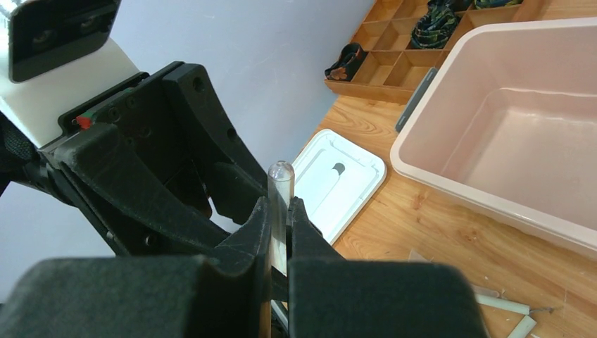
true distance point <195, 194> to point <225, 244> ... 0.106 m
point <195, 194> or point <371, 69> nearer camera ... Point <195, 194>
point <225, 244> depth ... 0.089 m
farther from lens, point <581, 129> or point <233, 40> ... Point <233, 40>
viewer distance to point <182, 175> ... 0.174 m
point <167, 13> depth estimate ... 0.524 m
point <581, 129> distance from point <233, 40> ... 0.568 m
